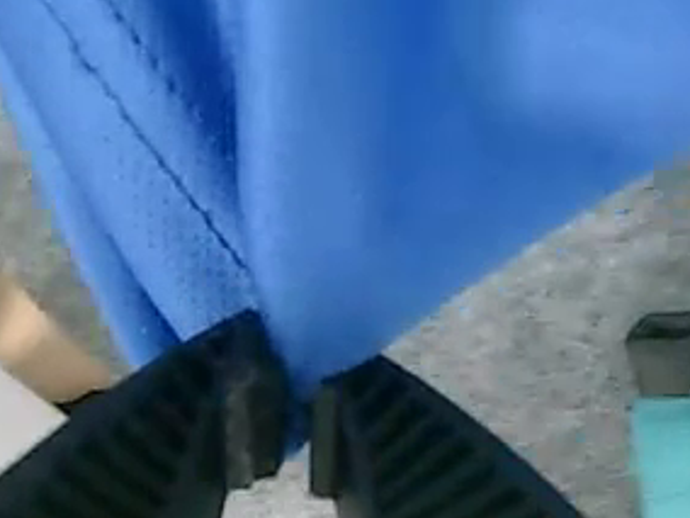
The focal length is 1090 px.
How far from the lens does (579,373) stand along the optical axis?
224 millimetres

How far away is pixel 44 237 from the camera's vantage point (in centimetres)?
22.2

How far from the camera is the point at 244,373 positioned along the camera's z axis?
0.12 metres

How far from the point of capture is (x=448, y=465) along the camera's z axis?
0.11 meters

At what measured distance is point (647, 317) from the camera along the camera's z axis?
0.21 metres

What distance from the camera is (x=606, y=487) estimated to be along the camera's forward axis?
0.24 meters

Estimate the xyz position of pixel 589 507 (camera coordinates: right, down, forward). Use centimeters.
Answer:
(5.4, 5.4, 24.5)

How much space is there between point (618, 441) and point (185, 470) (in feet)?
0.48

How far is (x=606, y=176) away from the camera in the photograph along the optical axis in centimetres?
17.1

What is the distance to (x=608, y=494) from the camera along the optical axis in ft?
0.80

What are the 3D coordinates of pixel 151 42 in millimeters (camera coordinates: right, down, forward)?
(-26, -29, 146)

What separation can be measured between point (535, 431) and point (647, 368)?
3.2 cm

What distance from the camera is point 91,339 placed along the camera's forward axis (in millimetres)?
236

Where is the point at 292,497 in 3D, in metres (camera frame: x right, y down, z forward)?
(-0.012, 0.054, 0.257)
